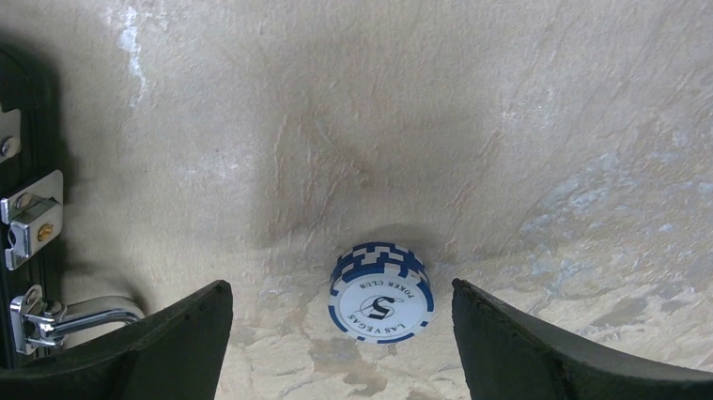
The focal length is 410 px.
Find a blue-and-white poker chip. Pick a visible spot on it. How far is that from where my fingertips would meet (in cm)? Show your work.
Where the fingertips would meet: pixel (341, 294), depth ≈ 14.8 cm
Blue-and-white poker chip: pixel (381, 298), depth ≈ 15.3 cm
Forward = object depth - fingertip depth = 15.3 - 14.8 = 0.5 cm
Right of the fingertips ≈ 1.5 cm
Down from the fingertips ≈ 0.2 cm
Total distance = sqrt(forward^2 + right^2 + down^2) = sqrt(0.5^2 + 1.5^2 + 0.2^2) = 1.6 cm
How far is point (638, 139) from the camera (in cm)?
12.9
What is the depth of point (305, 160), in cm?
14.1
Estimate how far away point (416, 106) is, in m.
0.129
